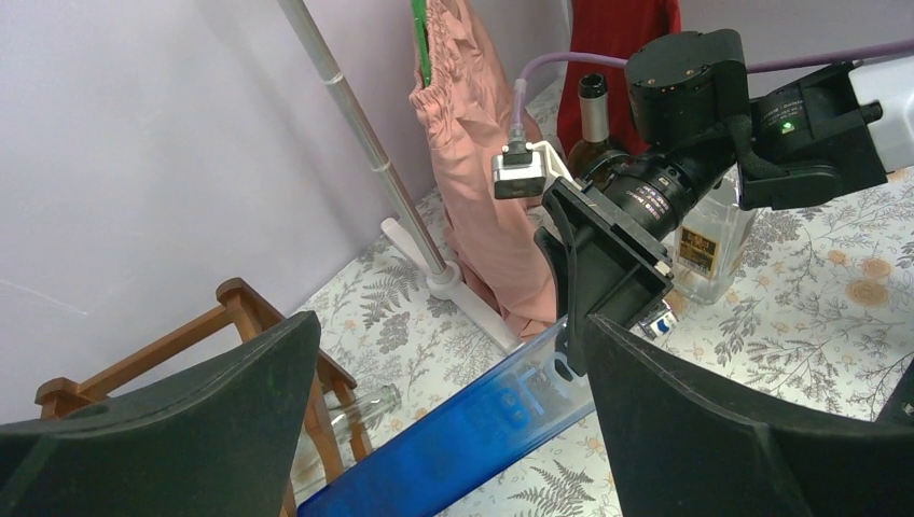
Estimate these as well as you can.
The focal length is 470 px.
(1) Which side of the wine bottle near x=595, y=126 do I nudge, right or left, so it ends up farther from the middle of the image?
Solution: left
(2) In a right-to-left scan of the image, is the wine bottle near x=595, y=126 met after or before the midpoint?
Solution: before
